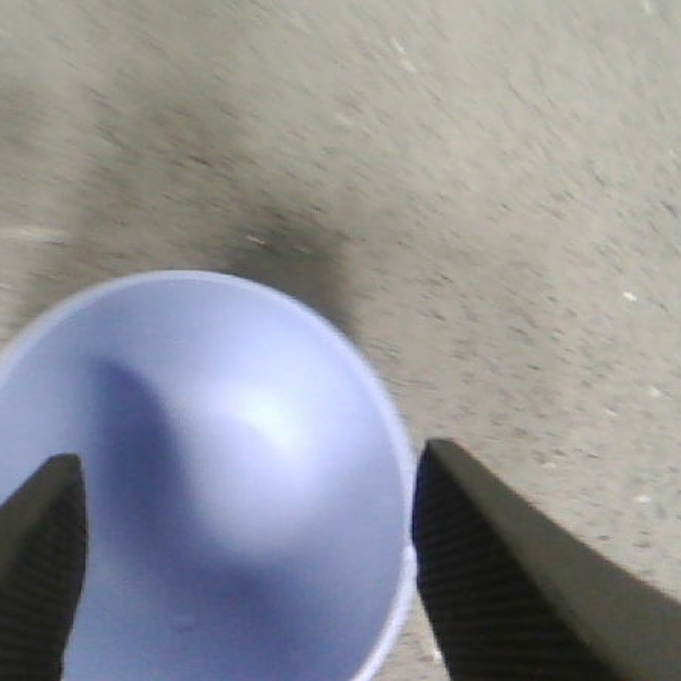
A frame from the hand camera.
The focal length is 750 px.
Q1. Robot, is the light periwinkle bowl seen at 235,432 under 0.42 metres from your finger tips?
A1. Yes

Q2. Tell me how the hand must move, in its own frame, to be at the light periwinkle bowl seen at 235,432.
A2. Left: 0.005 metres, down: 0.081 metres and forward: 0.156 metres

